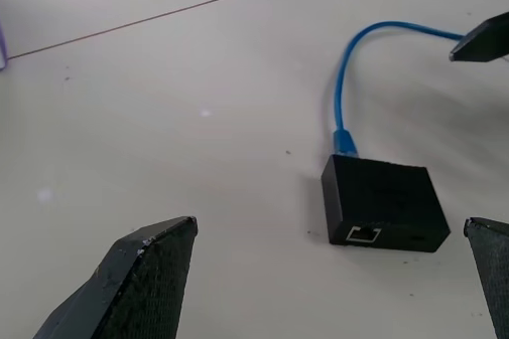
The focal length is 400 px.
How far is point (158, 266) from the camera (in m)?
0.077
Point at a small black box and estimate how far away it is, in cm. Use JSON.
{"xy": [381, 204], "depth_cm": 18.1}
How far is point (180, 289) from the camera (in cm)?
9.1
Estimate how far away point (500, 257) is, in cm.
8.6
